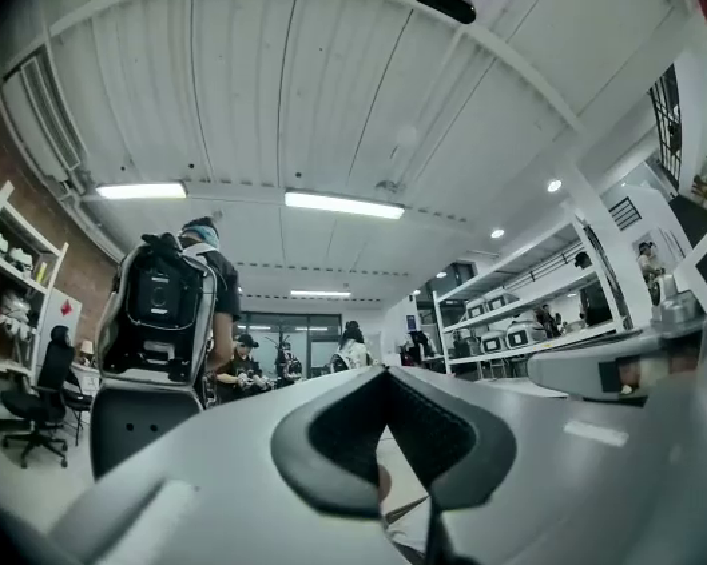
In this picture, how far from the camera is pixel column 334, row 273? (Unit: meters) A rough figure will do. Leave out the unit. 4.04
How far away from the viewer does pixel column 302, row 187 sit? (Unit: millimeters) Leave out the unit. 2062
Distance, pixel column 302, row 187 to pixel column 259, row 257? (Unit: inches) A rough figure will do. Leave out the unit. 70
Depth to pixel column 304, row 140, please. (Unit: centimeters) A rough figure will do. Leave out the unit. 156
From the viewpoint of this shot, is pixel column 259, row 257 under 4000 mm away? Yes
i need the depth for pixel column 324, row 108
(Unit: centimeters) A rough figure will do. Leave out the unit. 130
